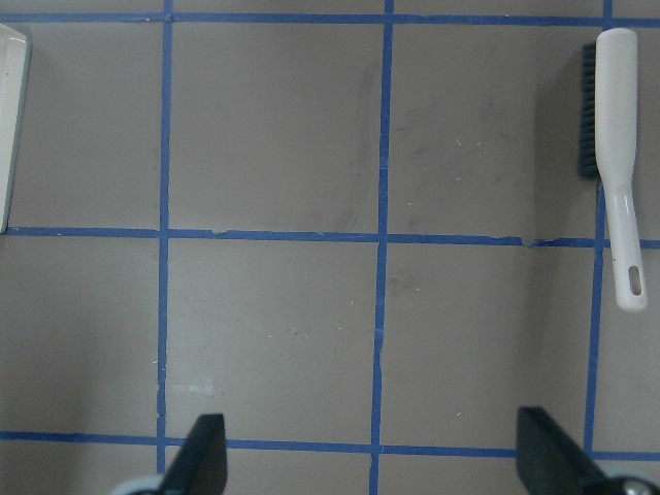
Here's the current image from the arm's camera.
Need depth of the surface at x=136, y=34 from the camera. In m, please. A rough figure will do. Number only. 0.52
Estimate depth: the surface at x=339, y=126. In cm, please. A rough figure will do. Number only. 52
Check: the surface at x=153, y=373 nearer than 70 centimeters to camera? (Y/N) Y
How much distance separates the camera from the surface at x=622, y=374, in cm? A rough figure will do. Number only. 52
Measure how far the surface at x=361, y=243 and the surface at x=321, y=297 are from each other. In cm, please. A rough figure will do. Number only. 7
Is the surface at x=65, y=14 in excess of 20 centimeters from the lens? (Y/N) Y
